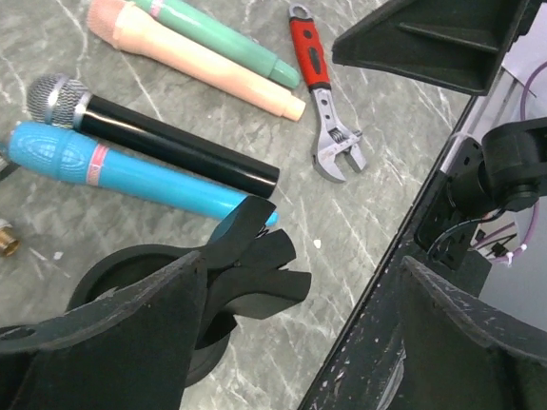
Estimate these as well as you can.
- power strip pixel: can't see any power strip
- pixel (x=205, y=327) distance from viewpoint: 7 inches
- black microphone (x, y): (x=153, y=145)
